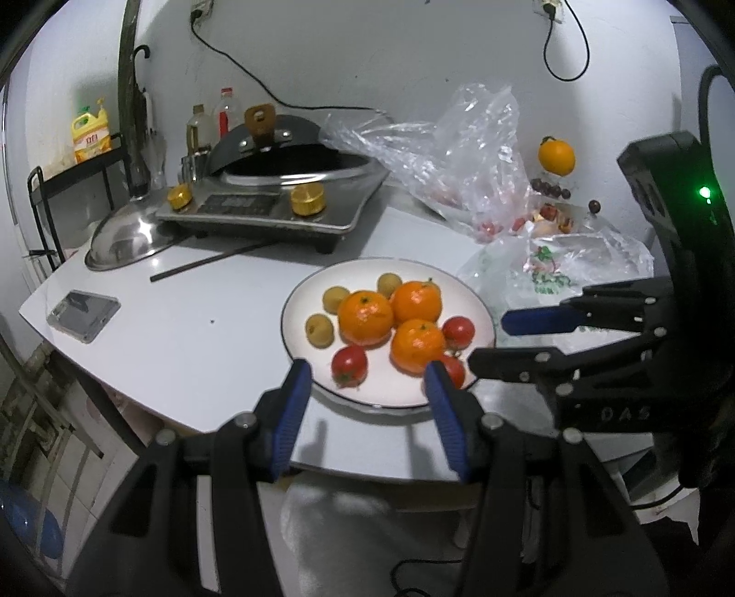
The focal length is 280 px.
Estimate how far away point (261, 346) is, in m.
0.234
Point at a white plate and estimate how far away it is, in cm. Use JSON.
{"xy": [389, 390], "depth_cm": 19.5}
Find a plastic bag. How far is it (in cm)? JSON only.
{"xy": [460, 164], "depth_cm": 39.0}
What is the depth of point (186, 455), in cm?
6.1
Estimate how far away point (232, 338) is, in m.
0.237
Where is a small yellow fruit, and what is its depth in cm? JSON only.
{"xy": [320, 330], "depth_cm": 21.6}
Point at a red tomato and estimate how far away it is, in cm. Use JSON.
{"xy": [350, 359], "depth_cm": 18.9}
